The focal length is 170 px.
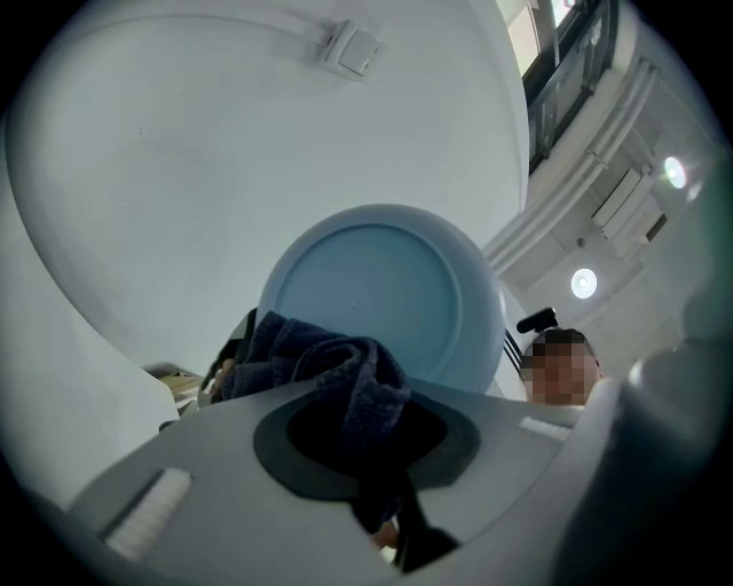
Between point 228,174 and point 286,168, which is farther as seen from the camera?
point 286,168

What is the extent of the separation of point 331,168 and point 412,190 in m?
0.317

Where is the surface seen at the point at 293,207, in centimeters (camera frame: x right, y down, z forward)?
(-15.9, -20.0, 38.2)

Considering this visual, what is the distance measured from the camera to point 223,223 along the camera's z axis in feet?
1.040

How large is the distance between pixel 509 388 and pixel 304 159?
1.941 m

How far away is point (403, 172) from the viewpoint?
0.448 meters

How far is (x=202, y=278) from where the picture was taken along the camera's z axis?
1.249 ft

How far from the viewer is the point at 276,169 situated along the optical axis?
292mm

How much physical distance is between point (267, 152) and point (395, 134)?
297mm

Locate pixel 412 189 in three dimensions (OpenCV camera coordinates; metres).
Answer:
(0.183, -0.345, 0.530)

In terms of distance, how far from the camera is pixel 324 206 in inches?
16.72

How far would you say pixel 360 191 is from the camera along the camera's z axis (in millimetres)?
440

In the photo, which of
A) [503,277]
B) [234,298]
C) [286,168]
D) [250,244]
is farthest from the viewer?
[503,277]

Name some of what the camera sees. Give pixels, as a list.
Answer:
- bunched dark blue cloth (331, 373)

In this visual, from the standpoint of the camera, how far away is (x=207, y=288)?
0.418m

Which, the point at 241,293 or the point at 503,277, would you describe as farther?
the point at 503,277

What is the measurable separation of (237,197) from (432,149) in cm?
53.8

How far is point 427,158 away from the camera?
0.437m
